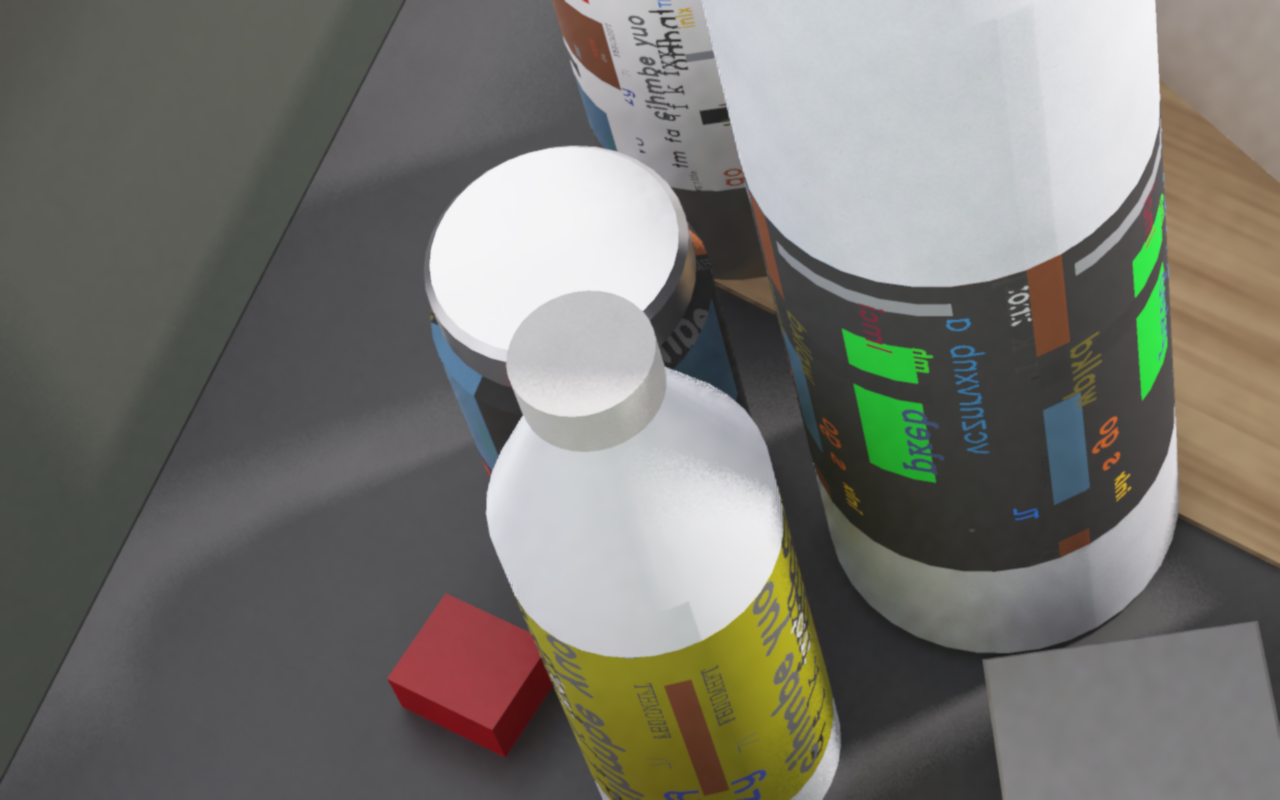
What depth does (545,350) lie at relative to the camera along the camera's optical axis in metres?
0.580

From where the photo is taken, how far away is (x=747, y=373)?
0.778 metres

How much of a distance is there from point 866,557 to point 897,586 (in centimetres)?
1.0

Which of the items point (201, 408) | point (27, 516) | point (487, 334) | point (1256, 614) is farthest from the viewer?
point (27, 516)

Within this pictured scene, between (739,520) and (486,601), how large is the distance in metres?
0.162

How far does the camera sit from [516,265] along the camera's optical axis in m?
0.673

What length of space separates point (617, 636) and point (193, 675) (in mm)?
184

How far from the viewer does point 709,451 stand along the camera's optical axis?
60.0 cm

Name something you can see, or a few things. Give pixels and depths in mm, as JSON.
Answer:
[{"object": "bottle", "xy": [657, 567], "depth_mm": 599}]

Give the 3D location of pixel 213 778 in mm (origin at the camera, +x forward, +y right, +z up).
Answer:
(739, -107, -95)

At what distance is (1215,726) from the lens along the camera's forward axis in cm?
65.0

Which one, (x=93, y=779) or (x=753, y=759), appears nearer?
(x=753, y=759)

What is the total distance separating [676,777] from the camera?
66.5 centimetres

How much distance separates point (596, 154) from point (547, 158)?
1.2 cm

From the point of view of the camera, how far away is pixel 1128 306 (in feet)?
2.041

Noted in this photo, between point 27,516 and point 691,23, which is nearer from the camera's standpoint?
point 691,23

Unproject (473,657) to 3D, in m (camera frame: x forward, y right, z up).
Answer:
(0.727, -0.041, -0.064)

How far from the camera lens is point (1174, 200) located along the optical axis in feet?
2.564
